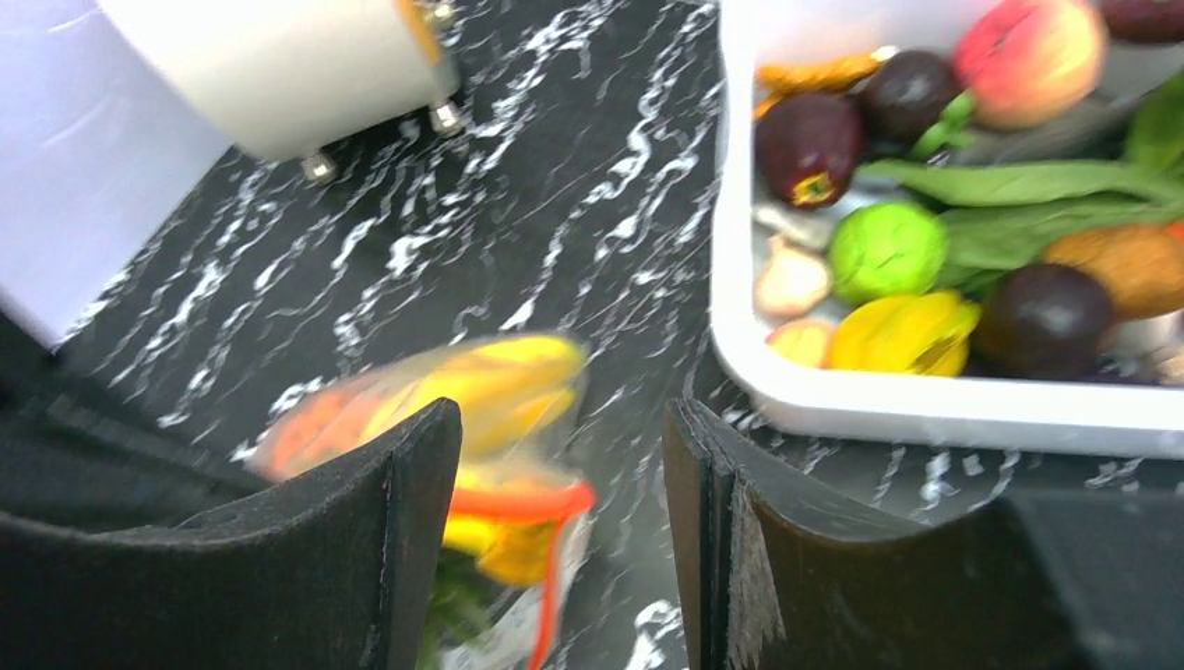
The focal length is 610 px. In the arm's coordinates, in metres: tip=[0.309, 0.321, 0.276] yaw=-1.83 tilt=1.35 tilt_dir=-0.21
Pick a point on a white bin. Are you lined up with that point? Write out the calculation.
White bin: pixel (890, 408)
Where the gripper would land if lowered straight down: (664, 549)
Gap right in the image ≈ 0.109 m
Gap up in the image ≈ 0.032 m
Image right, in the arm's axes = (cos(yaw), sin(yaw)) = (cos(-1.83), sin(-1.83)) = (-0.256, -0.967)
Image up, in the arm's axes = (-sin(yaw), cos(yaw)) = (0.967, -0.256)
Move = gap right × image right + gap up × image up = 0.109 × (-0.256, -0.967) + 0.032 × (0.967, -0.256) = (0.003, -0.114) m
Goal = tip + move = (0.309, 0.321) + (0.003, -0.114) = (0.312, 0.207) m
Length of the move = √(0.003² + (-0.114)²) = 0.114 m
Lined up (within 0.02 m)? 0.114 ≥ 0.02, so no
